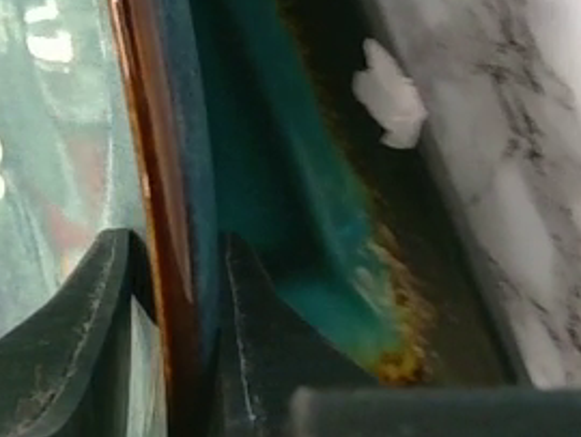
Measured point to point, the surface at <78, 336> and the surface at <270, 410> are 3.0 cm apart.
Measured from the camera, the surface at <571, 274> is 14.5 cm away.
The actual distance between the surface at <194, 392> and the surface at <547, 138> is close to 6.9 cm.
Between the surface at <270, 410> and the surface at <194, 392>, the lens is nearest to the surface at <270, 410>.
